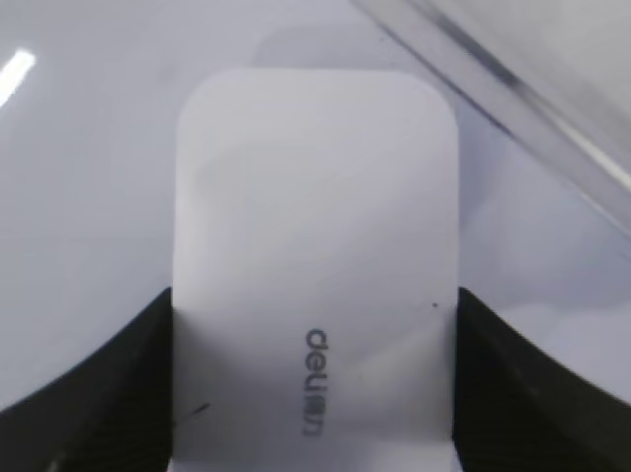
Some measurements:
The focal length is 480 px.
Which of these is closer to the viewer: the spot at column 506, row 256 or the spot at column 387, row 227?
the spot at column 387, row 227
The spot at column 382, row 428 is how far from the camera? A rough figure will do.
109 mm
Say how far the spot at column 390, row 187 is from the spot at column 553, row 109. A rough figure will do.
56 mm
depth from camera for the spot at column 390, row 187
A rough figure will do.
107 mm
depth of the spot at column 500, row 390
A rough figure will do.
84 mm
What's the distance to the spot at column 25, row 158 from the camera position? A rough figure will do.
129 mm
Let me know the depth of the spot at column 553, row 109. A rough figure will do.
128 mm
